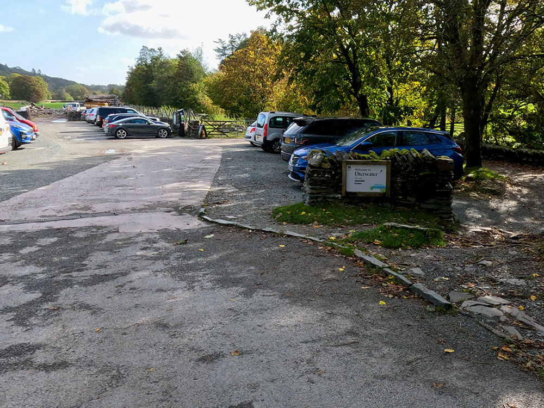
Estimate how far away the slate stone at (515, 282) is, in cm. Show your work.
Opposite edges: (504, 280), (526, 283)
Actual span ≈ 27.4 cm
Span in the image = √((526 - 504)² + (283 - 280)²) = 22 px
Focal length ≈ 440 px
Depth = focal length · actual span / span in the image = 440 · 27.4 / 22 = 548.0 cm
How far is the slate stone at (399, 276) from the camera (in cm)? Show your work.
Opposite edges: (385, 268), (411, 285)
Actual span ≈ 40.7 cm
Span in the image = √((411 - 385)² + (285 - 268)²) = 31 px
Depth = focal length · actual span / span in the image = 440 · 40.7 / 31 = 577.7 cm
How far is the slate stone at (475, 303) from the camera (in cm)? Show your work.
Opposite edges: (460, 307), (489, 304)
Actual span ≈ 33.4 cm
Span in the image = √((489 - 460)² + (307 - 304)²) = 29 px
Depth = focal length · actual span / span in the image = 440 · 33.4 / 29 = 506.8 cm
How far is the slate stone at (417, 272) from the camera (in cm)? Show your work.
Opposite edges: (409, 271), (424, 273)
Actual span ≈ 21.4 cm
Span in the image = √((424 - 409)² + (273 - 271)²) = 15 px
Depth = focal length · actual span / span in the image = 440 · 21.4 / 15 = 627.7 cm
